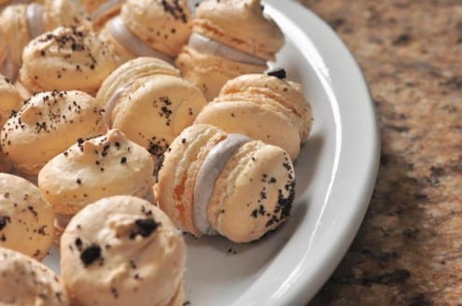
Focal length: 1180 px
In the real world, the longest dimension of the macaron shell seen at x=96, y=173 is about 3.4 centimetres.
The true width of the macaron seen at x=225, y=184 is 4.1 centimetres.
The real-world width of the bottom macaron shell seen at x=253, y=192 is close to 3.1 centimetres.
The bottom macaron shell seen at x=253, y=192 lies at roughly 35.1 centimetres from the camera.
